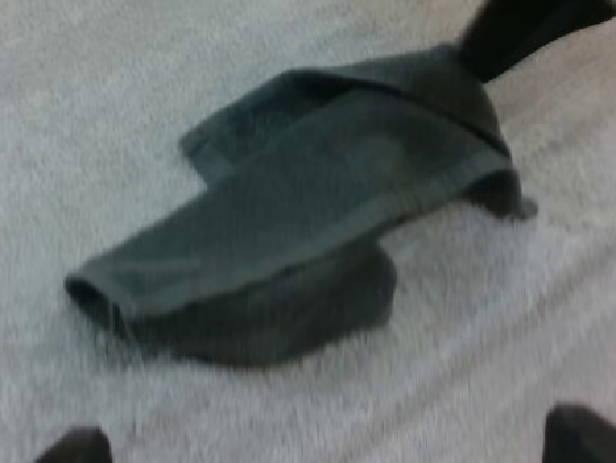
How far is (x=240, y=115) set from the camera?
437mm

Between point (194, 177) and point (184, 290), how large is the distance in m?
0.08

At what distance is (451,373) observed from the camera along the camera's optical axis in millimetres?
390

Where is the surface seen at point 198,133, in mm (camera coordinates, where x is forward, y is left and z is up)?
(431, 59, 53)

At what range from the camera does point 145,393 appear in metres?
0.36

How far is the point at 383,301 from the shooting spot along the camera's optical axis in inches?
15.72

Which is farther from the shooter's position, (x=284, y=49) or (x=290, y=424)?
(x=284, y=49)

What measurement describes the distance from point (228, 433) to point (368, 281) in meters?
0.10

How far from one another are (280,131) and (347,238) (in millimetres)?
75

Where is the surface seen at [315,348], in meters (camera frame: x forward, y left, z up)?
(0.384, -0.004, -0.056)

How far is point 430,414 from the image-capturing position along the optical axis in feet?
1.24

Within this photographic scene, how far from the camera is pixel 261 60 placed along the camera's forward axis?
18.54 inches

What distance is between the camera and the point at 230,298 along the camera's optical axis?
1.228 ft

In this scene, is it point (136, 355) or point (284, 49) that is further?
point (284, 49)

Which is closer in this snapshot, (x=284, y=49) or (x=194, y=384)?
(x=194, y=384)

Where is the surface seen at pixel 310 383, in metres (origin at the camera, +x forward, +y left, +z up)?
(0.376, -0.001, -0.071)

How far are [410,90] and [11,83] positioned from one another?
21.4 centimetres

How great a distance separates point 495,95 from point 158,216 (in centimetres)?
21.8

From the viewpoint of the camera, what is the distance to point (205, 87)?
454 millimetres

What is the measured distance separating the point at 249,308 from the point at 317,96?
13.2 cm

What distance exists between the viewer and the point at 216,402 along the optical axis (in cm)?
36.3
